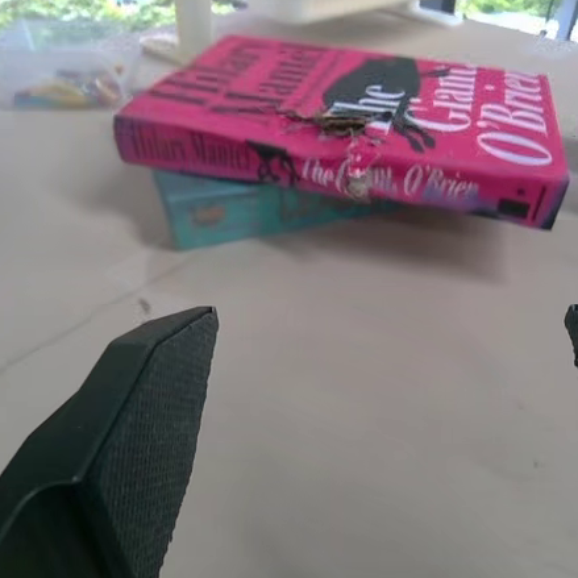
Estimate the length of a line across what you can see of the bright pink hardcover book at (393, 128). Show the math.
Real span ≈ 21.9 cm
Opposite edges: (145, 91), (564, 154)
Span in pixels = √((564 - 145)² + (154 - 91)²) = 424 px
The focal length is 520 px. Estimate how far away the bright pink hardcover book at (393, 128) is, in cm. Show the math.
Depth = focal length × real span / span in pixels = 520 × 21.9 / 424 = 26.9 cm
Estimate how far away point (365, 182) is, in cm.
23.7
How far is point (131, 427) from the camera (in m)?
0.064
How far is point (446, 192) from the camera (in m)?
0.236
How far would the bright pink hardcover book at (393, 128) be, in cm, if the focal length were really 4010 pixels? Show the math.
Depth = focal length × real span / span in pixels = 4010 × 21.9 / 424 = 207.1 cm
